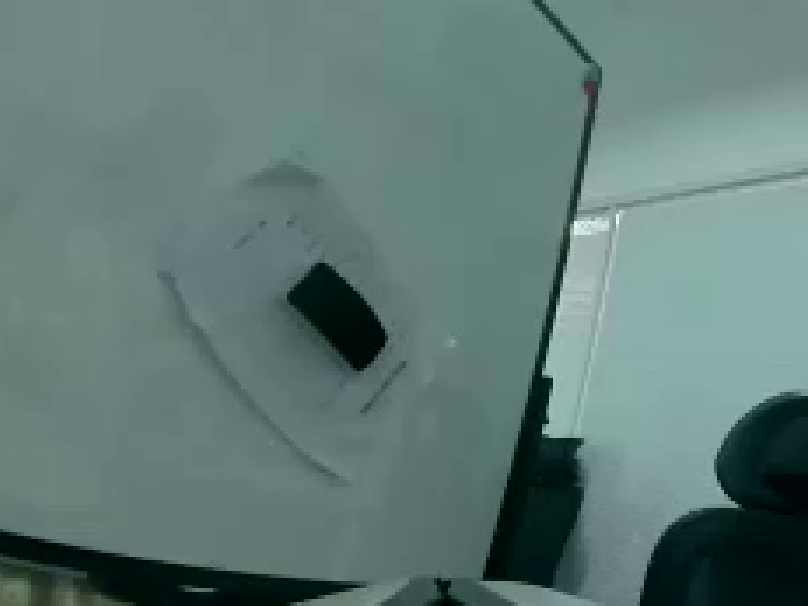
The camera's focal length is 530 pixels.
1. How long does the paper at (278, 222) measure from end to end?
Approximately 30.3 centimeters.
